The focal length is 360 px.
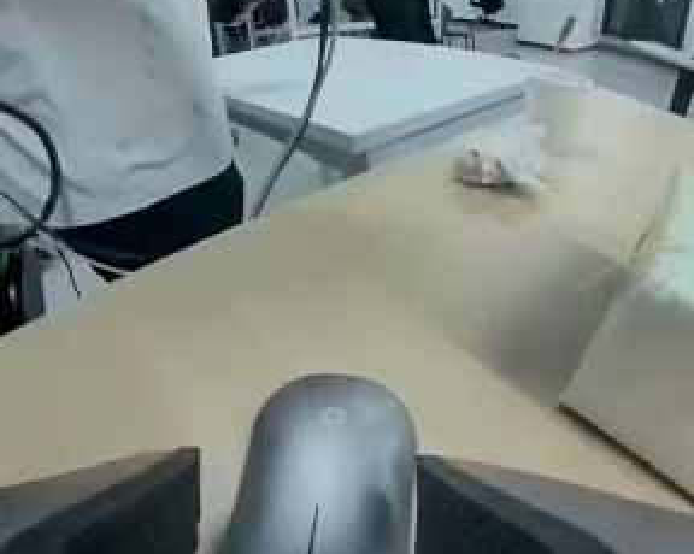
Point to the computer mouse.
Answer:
(316, 531)

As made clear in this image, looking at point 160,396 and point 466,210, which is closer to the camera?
point 160,396

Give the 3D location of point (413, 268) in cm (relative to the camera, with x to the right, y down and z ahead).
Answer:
(4.0, -0.5, 21.9)

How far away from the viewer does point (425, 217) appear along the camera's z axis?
26.0 cm

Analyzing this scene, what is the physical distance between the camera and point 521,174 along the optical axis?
273mm

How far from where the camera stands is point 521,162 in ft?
0.908

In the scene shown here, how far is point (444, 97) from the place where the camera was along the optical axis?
0.466 meters

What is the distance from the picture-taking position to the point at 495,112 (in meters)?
0.527

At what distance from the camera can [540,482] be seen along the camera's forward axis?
0.067 metres

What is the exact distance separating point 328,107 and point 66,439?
0.458m

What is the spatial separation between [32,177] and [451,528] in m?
0.398

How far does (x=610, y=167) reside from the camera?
0.325m

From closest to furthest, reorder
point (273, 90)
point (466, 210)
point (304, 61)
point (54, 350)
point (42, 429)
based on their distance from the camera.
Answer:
point (42, 429) → point (54, 350) → point (466, 210) → point (273, 90) → point (304, 61)

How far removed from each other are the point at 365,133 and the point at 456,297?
248mm

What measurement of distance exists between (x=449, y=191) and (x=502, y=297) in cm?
11.9

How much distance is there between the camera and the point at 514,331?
18.2 centimetres

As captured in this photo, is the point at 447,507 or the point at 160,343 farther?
the point at 160,343

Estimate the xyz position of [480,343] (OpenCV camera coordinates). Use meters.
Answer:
(0.067, 0.033, 0.177)
